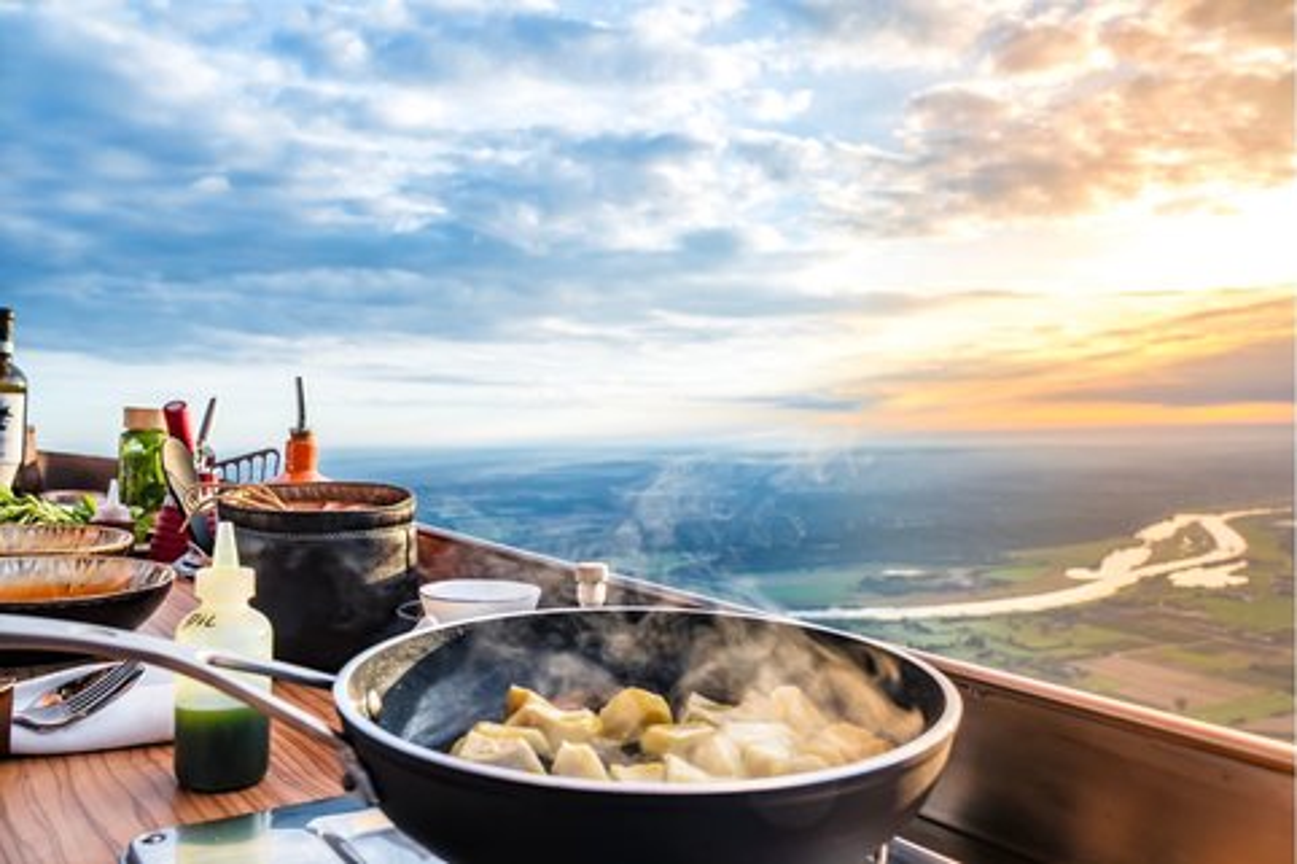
Question: Is the metal pot seen at [329, 566] more than 0.2 m in width? Format: JSON
Answer: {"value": false}

Question: Please tell me the depth of the metal pot seen at [329, 566] as seen from the camera. Measure in m. No need to be exact. Format: JSON
Answer: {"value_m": 1.3}

